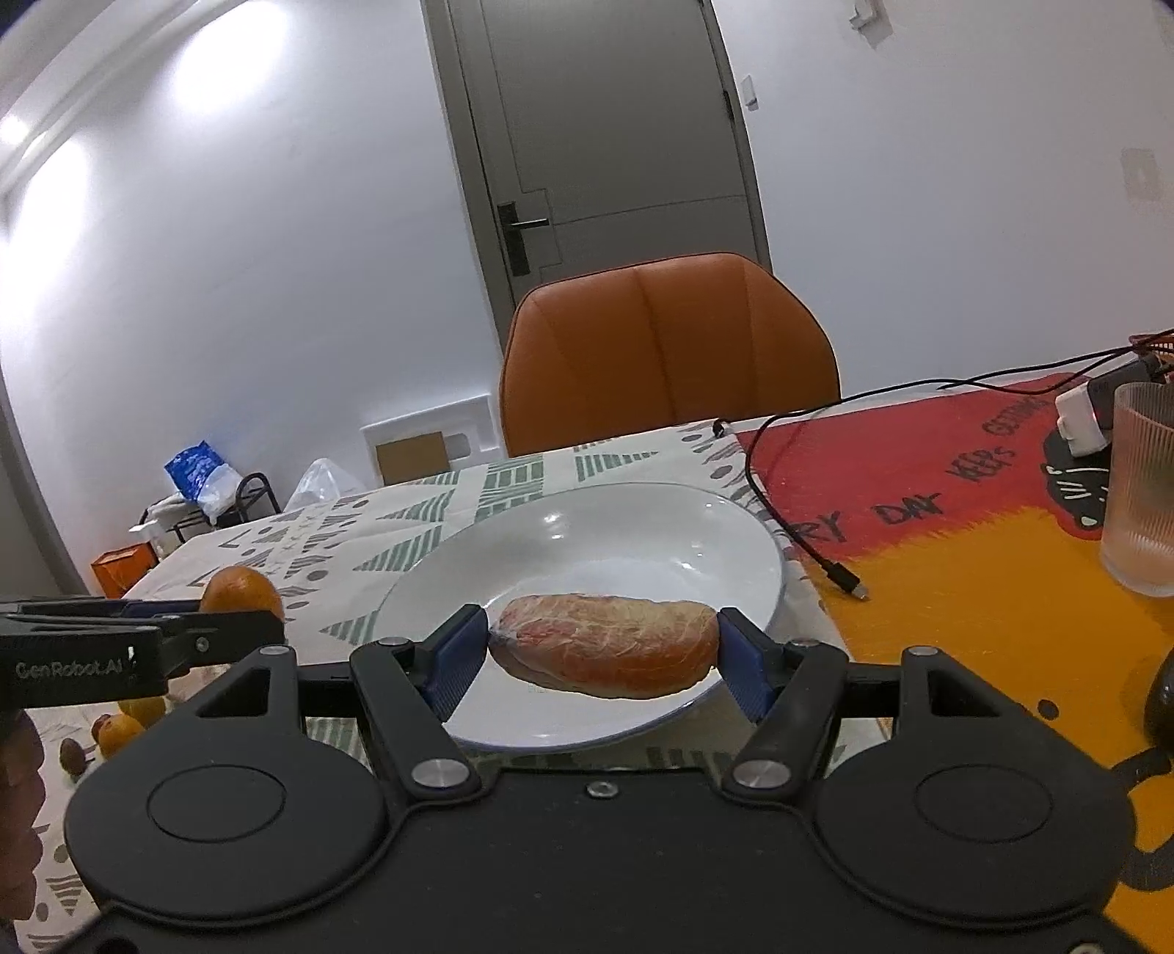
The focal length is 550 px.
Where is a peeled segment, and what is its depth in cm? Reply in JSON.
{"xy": [613, 647], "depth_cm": 11.7}
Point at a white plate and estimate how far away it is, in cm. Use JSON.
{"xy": [650, 541], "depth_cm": 32.1}
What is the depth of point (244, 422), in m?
1.708
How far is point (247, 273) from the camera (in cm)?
150.7
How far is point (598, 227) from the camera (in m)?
1.539
